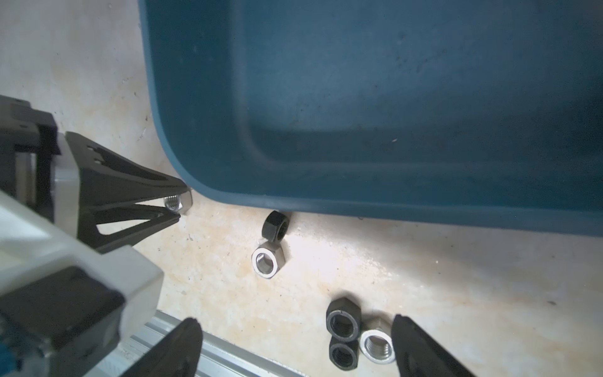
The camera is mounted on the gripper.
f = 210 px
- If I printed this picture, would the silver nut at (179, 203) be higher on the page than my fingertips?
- Yes
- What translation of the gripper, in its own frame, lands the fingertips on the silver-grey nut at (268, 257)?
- 2.5 cm to the left, 3.0 cm down, 7.5 cm forward
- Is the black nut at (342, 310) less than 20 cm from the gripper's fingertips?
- Yes
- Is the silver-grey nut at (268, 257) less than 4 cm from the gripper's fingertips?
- No
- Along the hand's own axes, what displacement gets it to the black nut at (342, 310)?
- 3.1 cm to the right, 4.3 cm down, 3.9 cm forward
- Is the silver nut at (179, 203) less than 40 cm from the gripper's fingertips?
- Yes
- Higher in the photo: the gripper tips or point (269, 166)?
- Point (269, 166)
